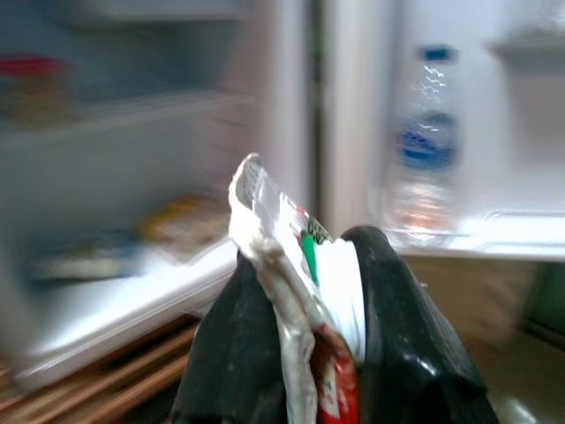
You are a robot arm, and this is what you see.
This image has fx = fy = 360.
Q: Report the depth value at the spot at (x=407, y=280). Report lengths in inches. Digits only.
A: 2.6
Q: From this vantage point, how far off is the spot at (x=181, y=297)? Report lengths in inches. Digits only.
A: 14.9
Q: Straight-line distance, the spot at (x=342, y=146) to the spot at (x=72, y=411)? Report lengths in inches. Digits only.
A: 14.7
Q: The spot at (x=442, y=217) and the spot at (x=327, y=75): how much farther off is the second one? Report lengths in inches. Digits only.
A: 2.2
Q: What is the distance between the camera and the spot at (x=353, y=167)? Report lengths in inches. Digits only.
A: 16.8
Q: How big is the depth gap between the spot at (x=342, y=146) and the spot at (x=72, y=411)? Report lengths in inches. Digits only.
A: 4.5
